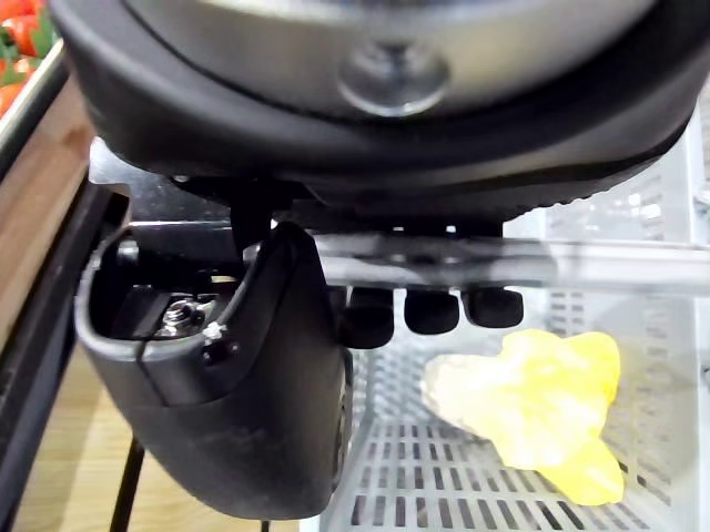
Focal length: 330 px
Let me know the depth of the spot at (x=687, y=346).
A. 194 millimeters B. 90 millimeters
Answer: A. 194 millimeters
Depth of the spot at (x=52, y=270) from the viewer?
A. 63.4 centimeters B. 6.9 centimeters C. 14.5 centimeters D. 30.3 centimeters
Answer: D. 30.3 centimeters
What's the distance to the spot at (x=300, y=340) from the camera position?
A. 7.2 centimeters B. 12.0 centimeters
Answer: A. 7.2 centimeters
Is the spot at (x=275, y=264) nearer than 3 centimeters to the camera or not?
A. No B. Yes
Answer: A. No
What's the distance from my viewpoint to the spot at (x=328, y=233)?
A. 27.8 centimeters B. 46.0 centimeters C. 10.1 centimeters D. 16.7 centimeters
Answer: C. 10.1 centimeters
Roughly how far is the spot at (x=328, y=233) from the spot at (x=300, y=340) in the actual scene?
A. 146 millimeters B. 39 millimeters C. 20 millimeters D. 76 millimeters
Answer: B. 39 millimeters
